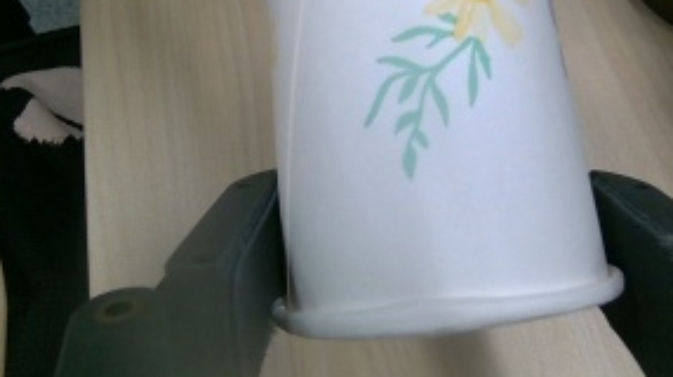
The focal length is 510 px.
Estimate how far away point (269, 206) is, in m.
0.076
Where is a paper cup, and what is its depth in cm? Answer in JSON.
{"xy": [436, 206], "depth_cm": 5.7}
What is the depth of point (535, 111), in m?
0.064
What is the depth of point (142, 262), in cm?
15.9
